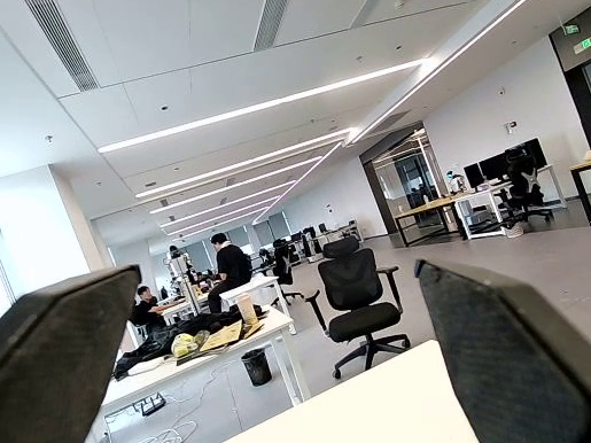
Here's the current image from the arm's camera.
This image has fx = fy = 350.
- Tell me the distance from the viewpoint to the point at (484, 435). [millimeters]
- 72 mm
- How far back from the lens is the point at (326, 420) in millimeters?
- 662 mm
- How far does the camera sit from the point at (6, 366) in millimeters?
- 57 mm
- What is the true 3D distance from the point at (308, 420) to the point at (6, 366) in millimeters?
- 737 mm
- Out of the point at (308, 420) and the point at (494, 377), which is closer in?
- the point at (494, 377)
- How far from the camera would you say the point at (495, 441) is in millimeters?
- 68 mm
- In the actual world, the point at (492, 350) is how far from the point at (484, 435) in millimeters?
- 20 mm
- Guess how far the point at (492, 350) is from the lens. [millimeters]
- 68 mm
